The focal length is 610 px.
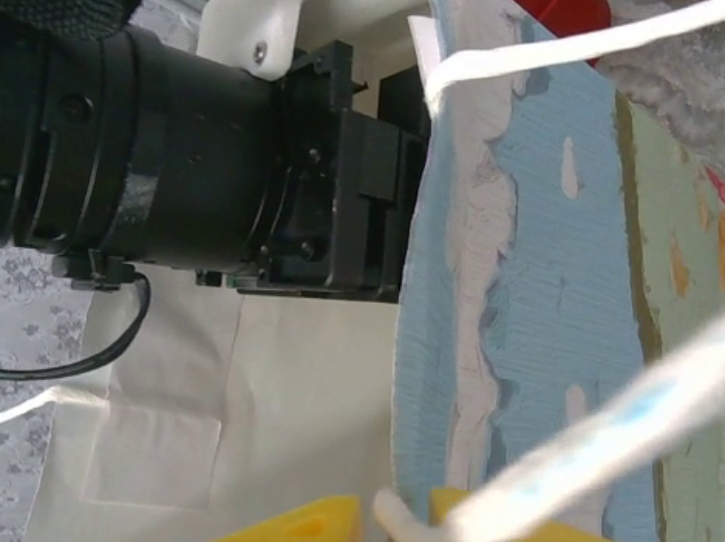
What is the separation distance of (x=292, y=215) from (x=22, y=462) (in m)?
0.635

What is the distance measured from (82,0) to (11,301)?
0.633m

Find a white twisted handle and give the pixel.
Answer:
(651, 406)

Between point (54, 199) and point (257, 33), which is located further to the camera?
point (257, 33)

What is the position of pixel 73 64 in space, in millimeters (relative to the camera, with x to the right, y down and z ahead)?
(-59, -42, 126)

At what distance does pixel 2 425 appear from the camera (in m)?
0.636

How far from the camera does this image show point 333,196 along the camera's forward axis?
0.457 ft

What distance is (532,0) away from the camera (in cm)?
36.0

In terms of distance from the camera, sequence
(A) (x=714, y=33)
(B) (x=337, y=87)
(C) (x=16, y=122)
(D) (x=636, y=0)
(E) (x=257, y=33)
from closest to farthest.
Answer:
(C) (x=16, y=122) < (B) (x=337, y=87) < (E) (x=257, y=33) < (A) (x=714, y=33) < (D) (x=636, y=0)

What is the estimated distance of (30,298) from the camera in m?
0.670

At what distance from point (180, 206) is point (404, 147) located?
2.19 inches

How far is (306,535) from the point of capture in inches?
3.02

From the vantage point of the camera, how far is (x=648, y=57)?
376 mm

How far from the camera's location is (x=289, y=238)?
0.153 m

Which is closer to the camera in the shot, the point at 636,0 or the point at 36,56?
the point at 36,56

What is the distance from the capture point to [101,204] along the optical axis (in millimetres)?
133

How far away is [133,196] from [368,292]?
0.058 m

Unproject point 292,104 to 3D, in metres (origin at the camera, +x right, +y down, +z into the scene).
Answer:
(-0.018, -0.043, 0.157)
